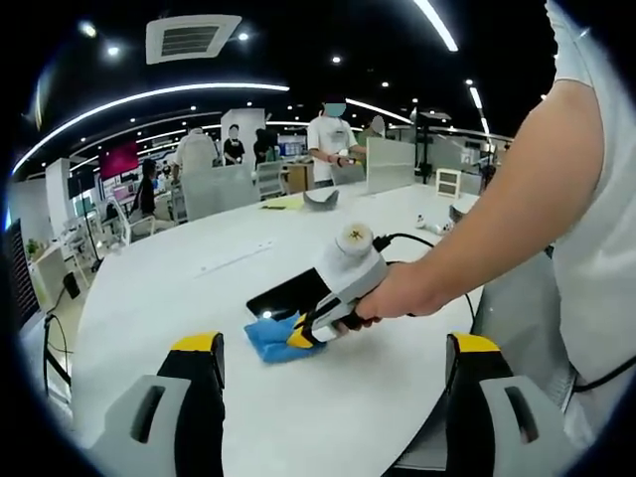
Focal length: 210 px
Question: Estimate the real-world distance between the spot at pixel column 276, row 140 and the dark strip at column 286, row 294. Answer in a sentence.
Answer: The distance from the spot at pixel column 276, row 140 to the dark strip at column 286, row 294 is 4171 millimeters.

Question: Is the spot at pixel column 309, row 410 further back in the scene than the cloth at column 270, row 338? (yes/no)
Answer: No

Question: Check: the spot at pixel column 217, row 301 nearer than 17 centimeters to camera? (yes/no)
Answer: No

